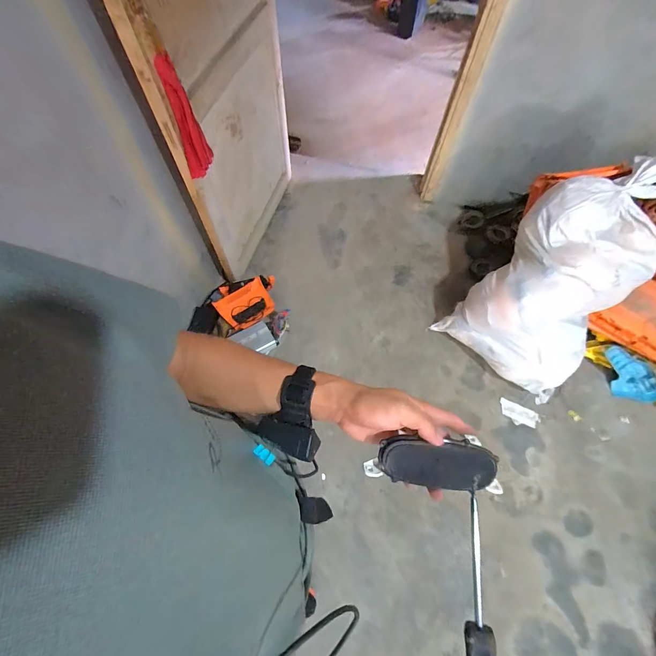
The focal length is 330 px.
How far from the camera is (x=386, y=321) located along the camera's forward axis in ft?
5.261

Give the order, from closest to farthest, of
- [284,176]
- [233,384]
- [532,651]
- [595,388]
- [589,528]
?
[233,384] < [532,651] < [589,528] < [595,388] < [284,176]

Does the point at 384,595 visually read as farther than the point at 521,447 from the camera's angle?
No

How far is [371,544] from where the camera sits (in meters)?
1.218

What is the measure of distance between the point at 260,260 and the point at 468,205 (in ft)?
3.853

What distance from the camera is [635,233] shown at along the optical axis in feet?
3.474

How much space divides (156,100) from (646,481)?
2150 millimetres

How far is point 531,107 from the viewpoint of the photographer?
1333 millimetres

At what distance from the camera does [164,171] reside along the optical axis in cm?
109.7

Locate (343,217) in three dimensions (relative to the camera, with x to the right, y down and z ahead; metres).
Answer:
(0.088, -0.636, 1.872)

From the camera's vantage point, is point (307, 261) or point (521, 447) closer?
point (521, 447)

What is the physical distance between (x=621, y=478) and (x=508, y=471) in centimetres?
43.8

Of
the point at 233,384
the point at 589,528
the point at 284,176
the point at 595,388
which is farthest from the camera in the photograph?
the point at 284,176

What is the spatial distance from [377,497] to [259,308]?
37.55 inches

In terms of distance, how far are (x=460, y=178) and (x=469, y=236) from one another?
30.1 cm

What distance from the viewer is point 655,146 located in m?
1.324

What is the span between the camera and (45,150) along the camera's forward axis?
92.5 cm

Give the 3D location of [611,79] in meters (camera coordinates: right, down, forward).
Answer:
(1.048, -0.921, 1.205)

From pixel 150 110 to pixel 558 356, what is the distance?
159.9 centimetres

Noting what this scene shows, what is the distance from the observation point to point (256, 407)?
1.273ft

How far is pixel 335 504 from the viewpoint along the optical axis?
4.180 feet

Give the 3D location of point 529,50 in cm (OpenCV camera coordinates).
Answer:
(72.4, -99.9, 117.1)

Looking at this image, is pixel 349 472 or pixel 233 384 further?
pixel 349 472
